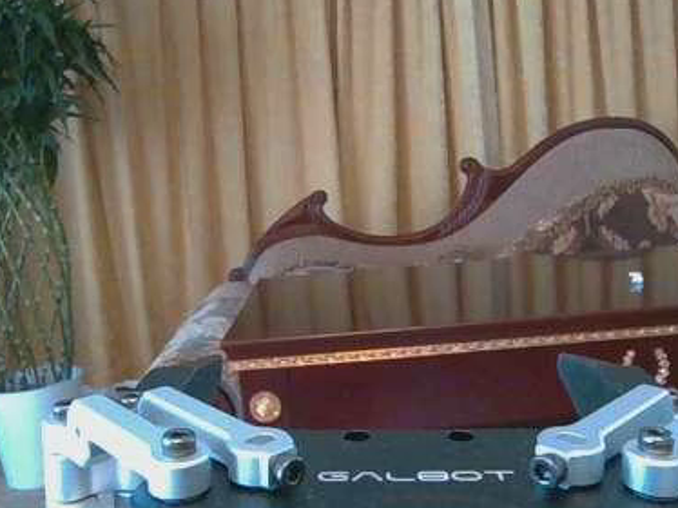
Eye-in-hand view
I want to know how far pixel 350,300 is from the camera. Roughly is fine. It's about 1.2 m away.
Could you figure out which of pixel 309,162 and pixel 339,372 is farther away? Pixel 309,162 is further.
Estimate the camera's range to pixel 292,225. Roughly is fine. Somewhere near 2.6 m.
Find the distance between pixel 591,109 and the camera. Roughly is fine. Its depth is about 3.1 m.
